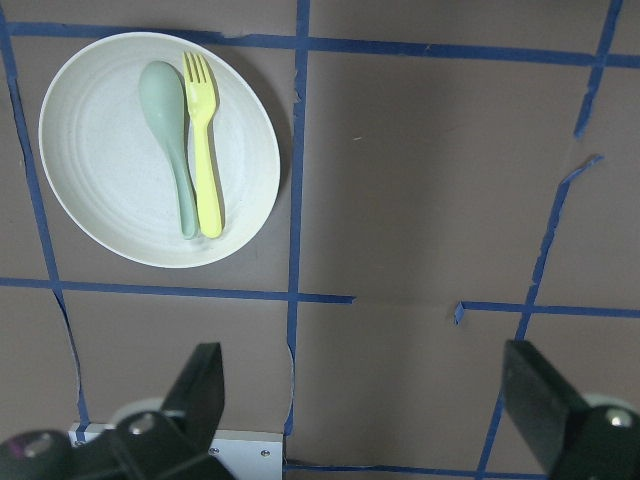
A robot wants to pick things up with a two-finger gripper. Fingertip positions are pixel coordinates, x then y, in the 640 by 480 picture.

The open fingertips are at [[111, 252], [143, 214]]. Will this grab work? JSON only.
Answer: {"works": true}

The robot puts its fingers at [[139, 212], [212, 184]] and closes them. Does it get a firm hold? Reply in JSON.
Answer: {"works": false, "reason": "too_narrow"}

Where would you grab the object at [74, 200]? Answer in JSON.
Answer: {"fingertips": [[154, 165], [229, 133]]}

